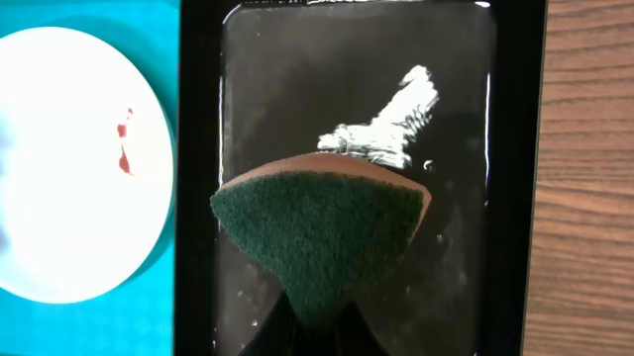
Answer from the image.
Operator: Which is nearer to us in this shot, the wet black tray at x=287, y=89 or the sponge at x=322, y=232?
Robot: The sponge
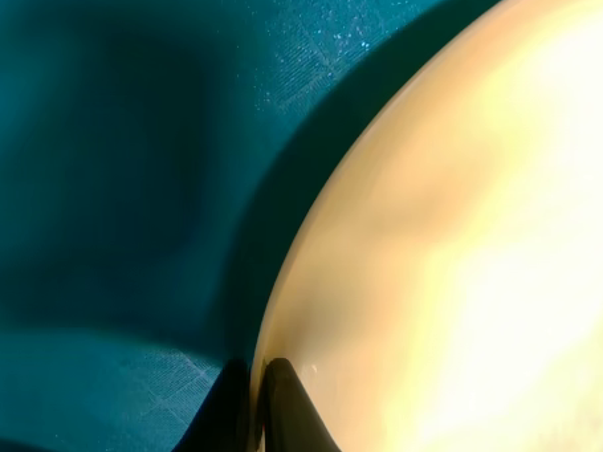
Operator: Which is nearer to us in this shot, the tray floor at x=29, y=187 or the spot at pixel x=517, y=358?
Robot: The tray floor at x=29, y=187
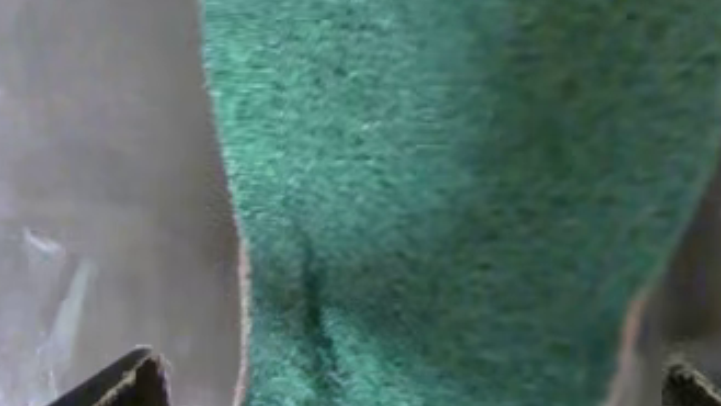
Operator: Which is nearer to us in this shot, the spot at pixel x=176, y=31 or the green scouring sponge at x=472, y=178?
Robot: The green scouring sponge at x=472, y=178
